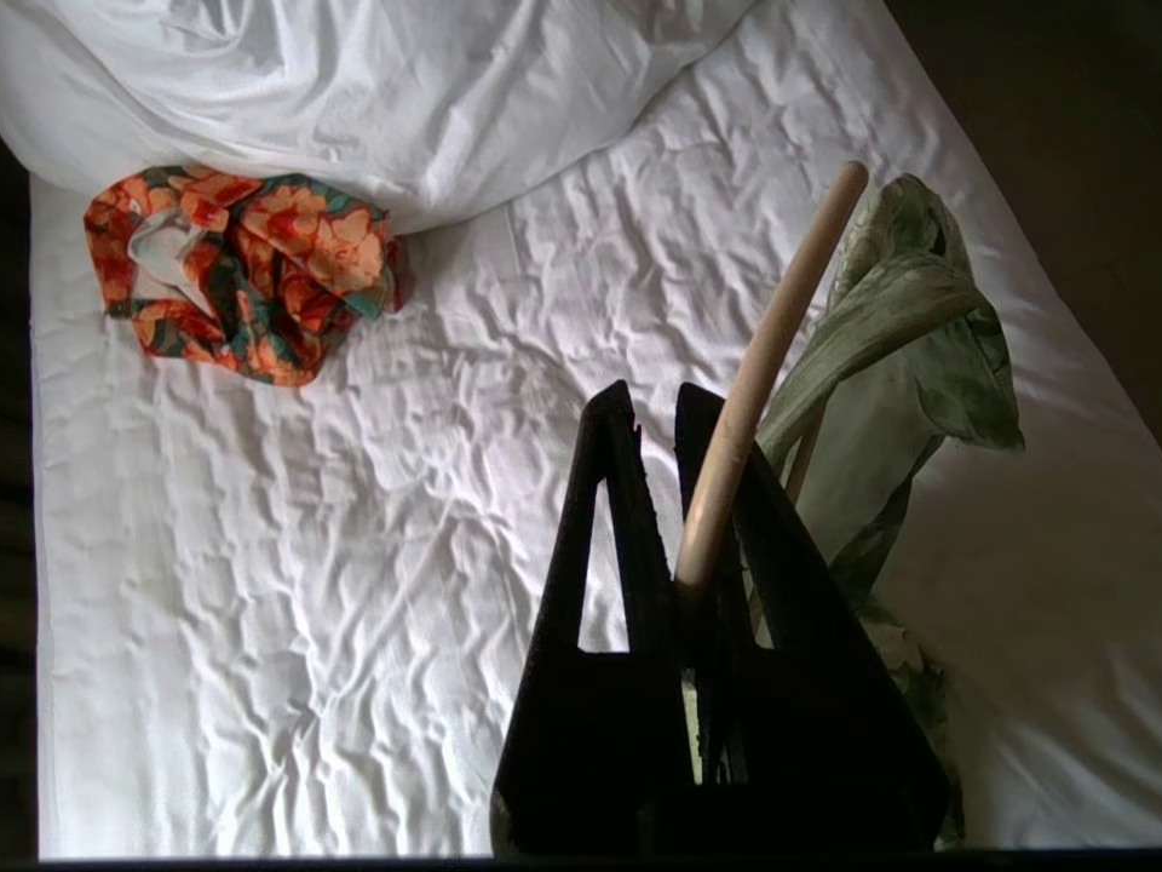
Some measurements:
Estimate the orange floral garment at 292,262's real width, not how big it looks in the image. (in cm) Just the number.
22.3
